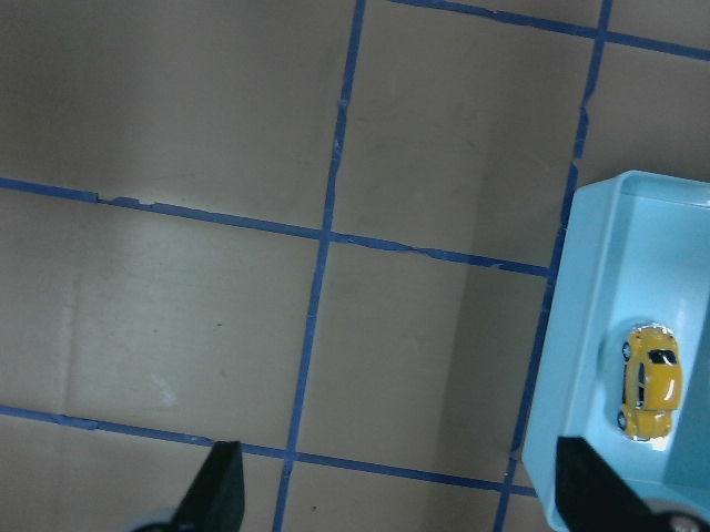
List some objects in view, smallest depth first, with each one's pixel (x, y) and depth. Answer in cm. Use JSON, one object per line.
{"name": "yellow toy car", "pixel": [652, 372], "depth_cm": 50.1}
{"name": "light blue plastic bin", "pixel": [637, 248], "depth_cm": 52.7}

